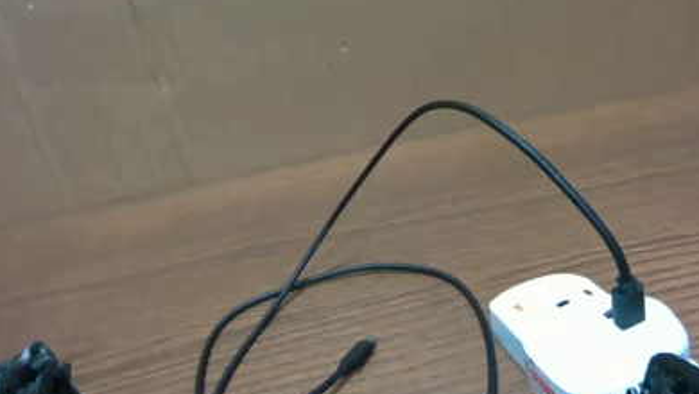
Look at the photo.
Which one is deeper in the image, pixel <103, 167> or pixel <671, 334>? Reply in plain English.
Pixel <103, 167> is the farther one.
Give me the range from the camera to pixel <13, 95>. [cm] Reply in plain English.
That's 60.5 centimeters.
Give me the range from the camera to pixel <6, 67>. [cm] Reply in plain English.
It's about 59.1 centimeters away.
